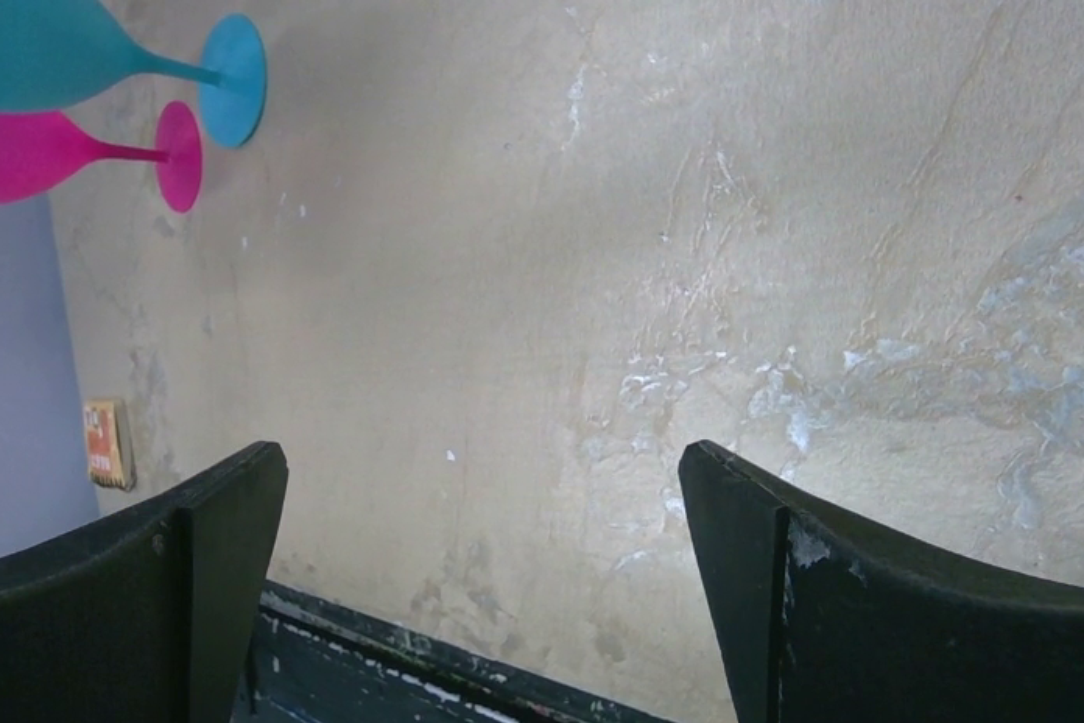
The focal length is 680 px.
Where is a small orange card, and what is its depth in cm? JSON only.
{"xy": [103, 412], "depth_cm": 64.0}
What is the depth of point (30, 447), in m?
0.72
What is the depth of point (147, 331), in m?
0.56
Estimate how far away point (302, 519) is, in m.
0.42
